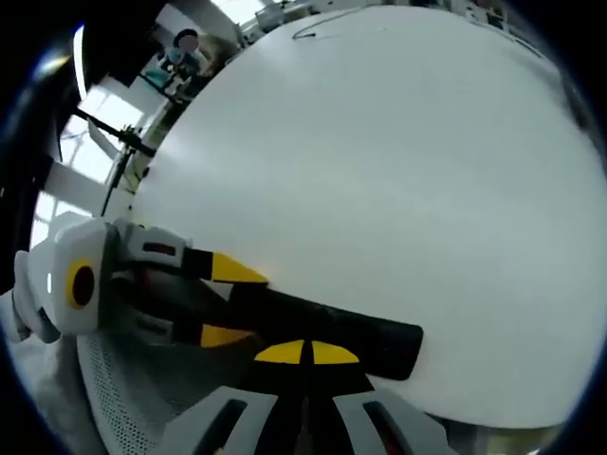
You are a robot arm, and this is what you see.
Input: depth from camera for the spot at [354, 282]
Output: 14.2 centimeters
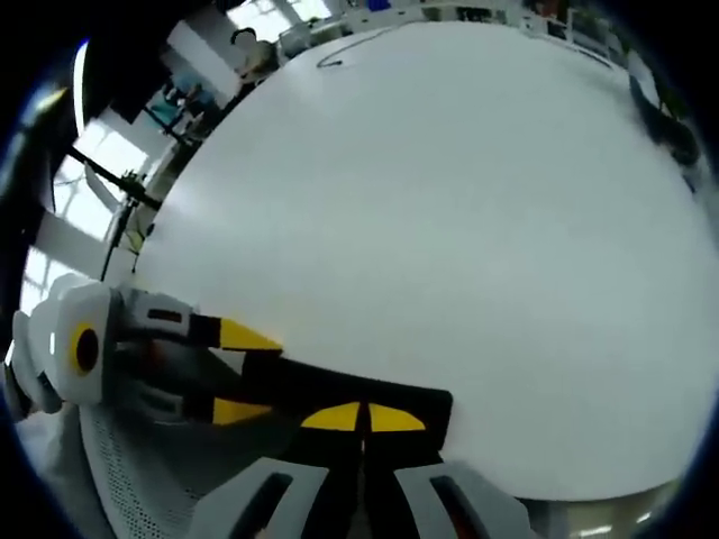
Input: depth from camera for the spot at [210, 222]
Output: 29.5 centimeters
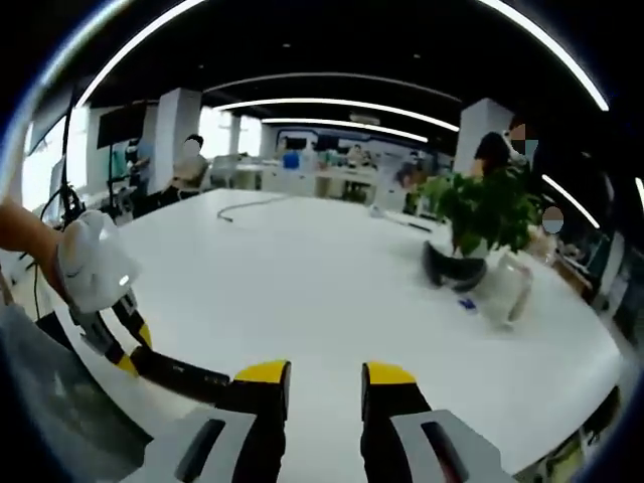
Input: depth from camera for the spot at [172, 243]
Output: 49.4 centimeters
